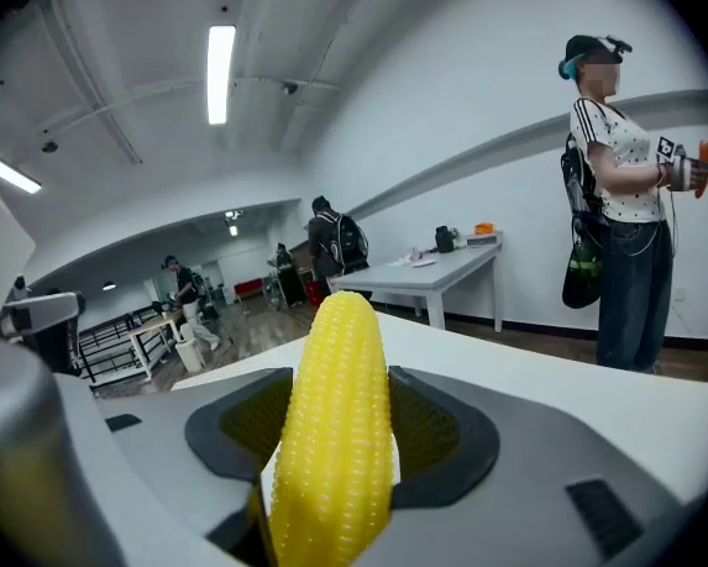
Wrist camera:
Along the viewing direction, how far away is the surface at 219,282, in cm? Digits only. 526.0
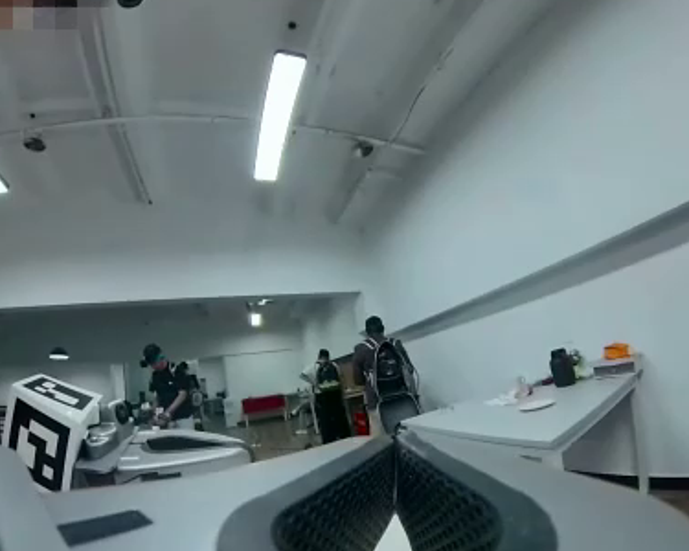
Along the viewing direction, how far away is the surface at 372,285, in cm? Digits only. 370.7
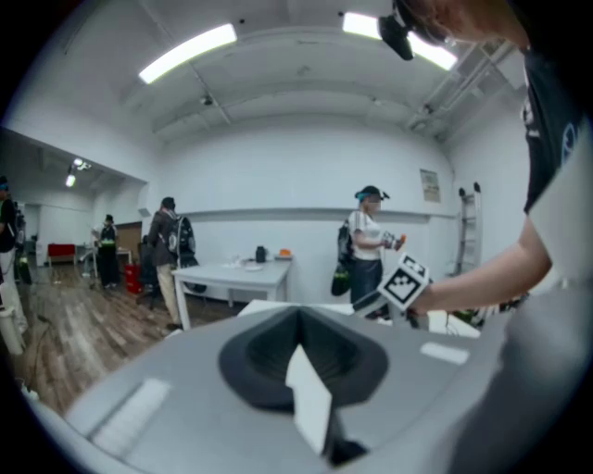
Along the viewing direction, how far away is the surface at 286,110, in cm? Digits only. 180.5
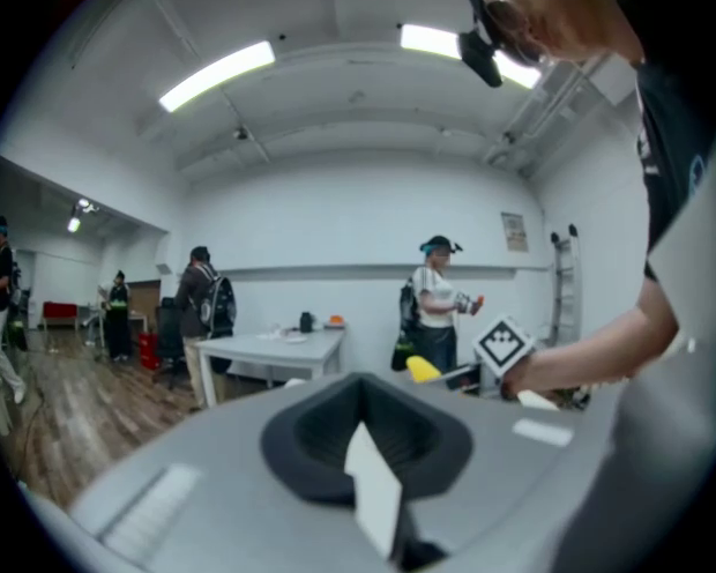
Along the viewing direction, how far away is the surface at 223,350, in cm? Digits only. 96.3
